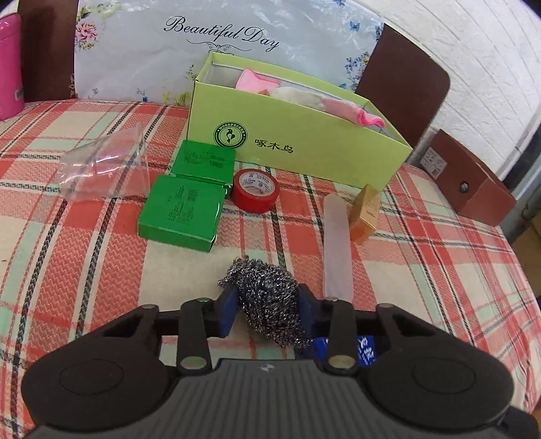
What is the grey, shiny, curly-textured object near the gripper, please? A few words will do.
A steel wool scourer
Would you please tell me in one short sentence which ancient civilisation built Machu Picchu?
Machu Picchu was built by the Inca civilisation.
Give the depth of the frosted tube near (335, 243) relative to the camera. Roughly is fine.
9 inches
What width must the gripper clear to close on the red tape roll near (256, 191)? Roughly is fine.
2 inches
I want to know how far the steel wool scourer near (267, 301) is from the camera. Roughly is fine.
6 inches
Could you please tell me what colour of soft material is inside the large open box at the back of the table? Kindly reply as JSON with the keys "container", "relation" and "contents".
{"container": "large open box", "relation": "in", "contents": "pink soft material"}
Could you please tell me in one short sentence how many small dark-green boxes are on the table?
There are two small dark-green boxes on the table.
